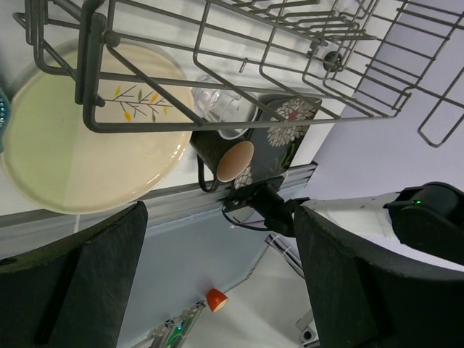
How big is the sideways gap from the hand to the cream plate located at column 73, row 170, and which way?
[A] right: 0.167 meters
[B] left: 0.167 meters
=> [B]
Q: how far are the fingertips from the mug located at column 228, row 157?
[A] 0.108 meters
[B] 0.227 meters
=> [B]
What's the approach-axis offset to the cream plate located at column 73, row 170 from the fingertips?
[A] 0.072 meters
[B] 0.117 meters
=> [B]
